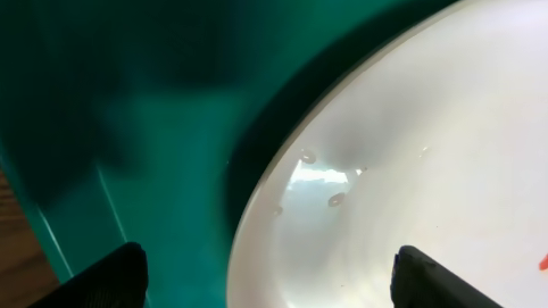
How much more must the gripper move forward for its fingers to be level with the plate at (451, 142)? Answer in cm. 3.4 cm
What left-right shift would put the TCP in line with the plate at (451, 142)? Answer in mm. right 59 mm
